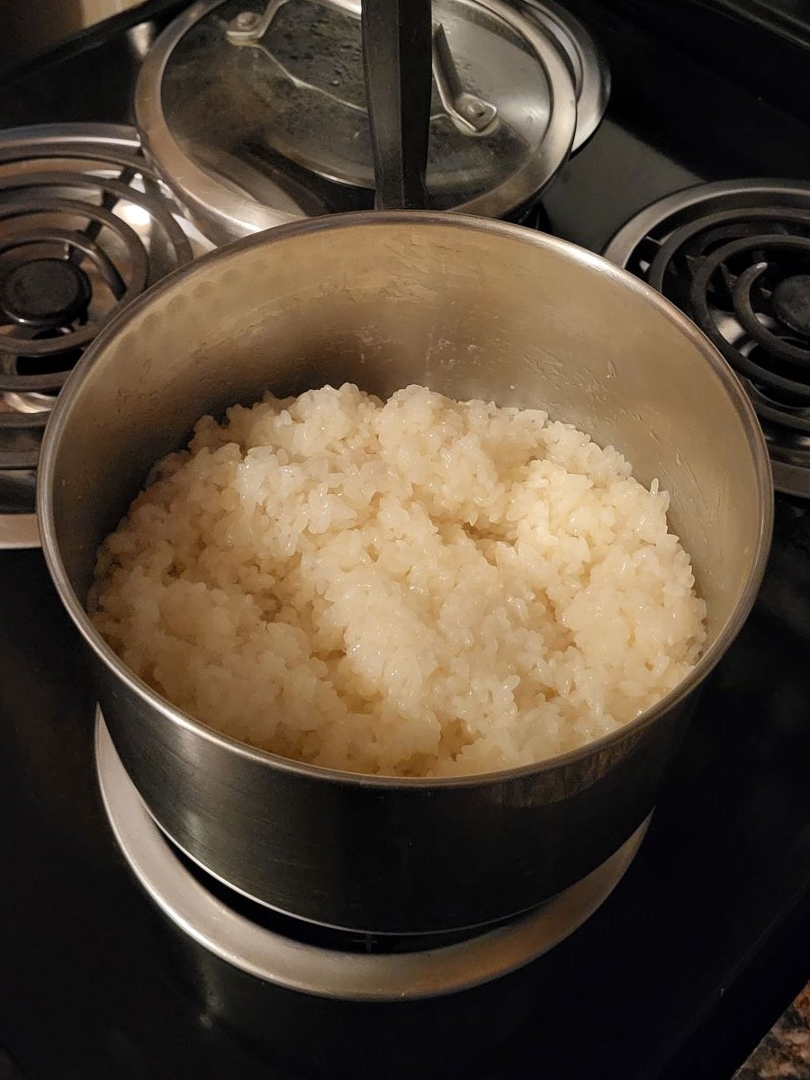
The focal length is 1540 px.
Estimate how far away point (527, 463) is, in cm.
51.9
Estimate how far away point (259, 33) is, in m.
0.614
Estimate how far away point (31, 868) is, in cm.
43.7
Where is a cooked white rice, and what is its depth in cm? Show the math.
Pixel: (401, 583)
Edges: (99, 566), (704, 609)
Apparent span = sqrt((704 - 99)**2 + (609 - 566)**2) = 607 px
True span ~ 18.7 cm
Distance = focal length * true span / apparent span = 1540 * 18.7 / 607 = 47.4 cm
